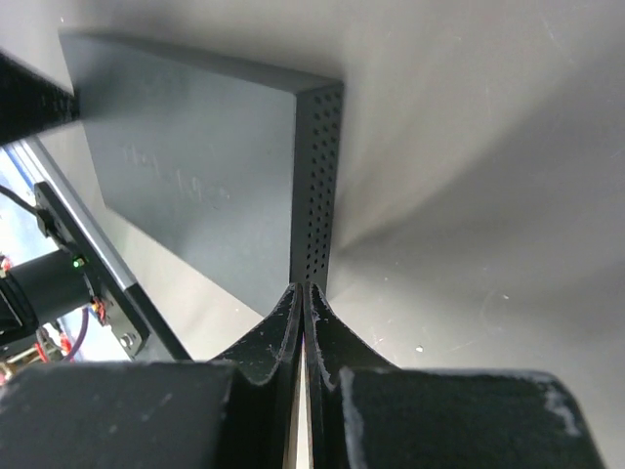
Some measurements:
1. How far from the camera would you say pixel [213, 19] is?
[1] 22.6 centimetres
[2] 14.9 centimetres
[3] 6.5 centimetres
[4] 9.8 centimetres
2
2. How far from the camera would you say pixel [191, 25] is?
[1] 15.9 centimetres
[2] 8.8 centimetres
1
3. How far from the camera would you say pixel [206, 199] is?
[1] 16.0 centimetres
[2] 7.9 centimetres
1
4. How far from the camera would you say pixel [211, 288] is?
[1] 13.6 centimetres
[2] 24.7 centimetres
2
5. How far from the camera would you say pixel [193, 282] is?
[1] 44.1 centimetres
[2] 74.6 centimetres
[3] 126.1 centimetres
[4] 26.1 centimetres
4
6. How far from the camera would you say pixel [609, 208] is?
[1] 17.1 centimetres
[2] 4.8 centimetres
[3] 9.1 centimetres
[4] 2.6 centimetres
3
